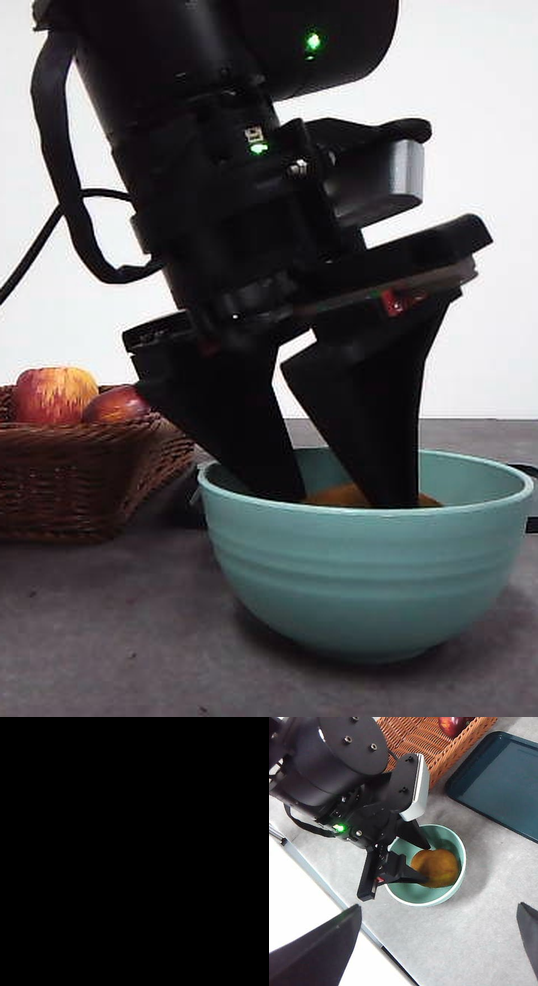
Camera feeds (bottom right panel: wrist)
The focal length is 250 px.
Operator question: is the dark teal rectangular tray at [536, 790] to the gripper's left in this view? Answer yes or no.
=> No.
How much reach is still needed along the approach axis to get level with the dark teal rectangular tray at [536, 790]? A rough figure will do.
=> Roughly 12 inches.
